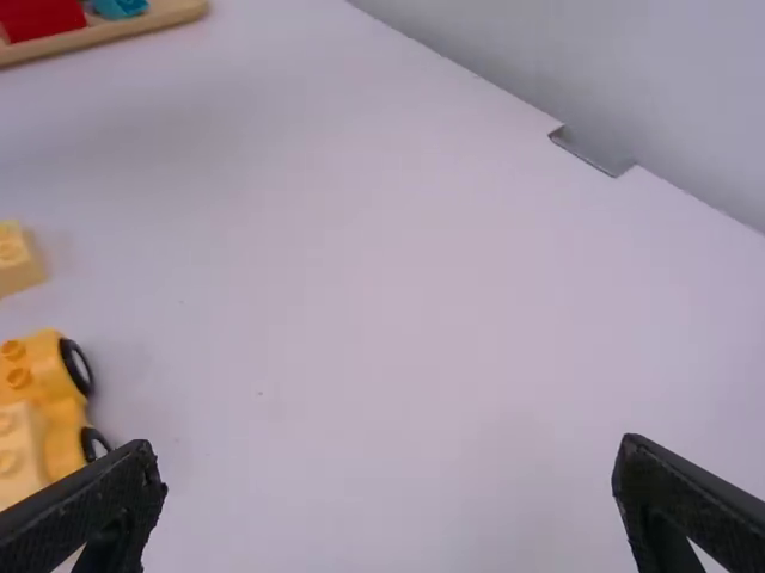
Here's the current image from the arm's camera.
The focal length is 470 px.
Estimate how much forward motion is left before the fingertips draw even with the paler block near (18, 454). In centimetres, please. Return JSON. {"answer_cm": 5.0}
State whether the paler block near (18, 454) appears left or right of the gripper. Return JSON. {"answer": "left"}
